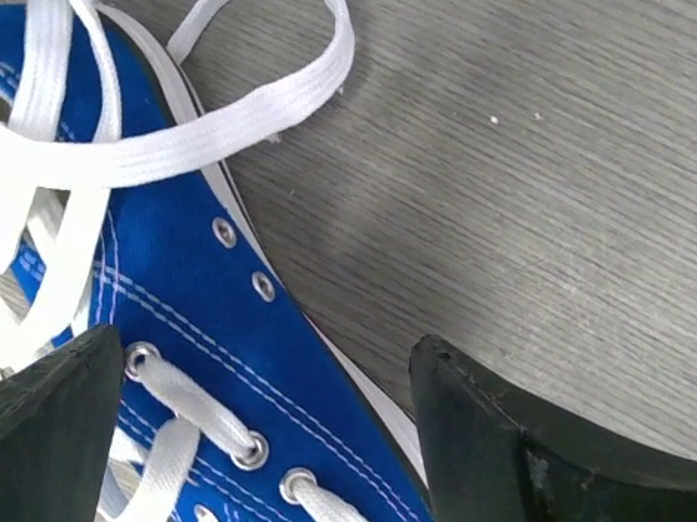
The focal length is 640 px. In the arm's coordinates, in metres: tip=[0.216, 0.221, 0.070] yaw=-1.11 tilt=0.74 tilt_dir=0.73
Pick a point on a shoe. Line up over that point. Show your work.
Shoe: at (266, 439)
Where the gripper would land: (279, 327)
Gap right in the picture ≈ -0.001 m
Gap up in the picture ≈ -0.027 m
Picture right, in the arm's axes = (cos(yaw), sin(yaw)) = (cos(-1.11), sin(-1.11)) = (0.445, -0.896)
Picture up, in the arm's axes = (-sin(yaw), cos(yaw)) = (0.896, 0.445)
Move = gap right × picture right + gap up × picture up = -0.001 × (0.445, -0.896) + (-0.027) × (0.896, 0.445) = (-0.025, -0.011) m
Goal = tip + move = (0.216, 0.221) + (-0.025, -0.011) = (0.191, 0.210) m
Length of the move = √((-0.025)² + (-0.011)²) = 0.027 m
Already lined up (within 0.02 m)? 0.027 ≥ 0.02, so no
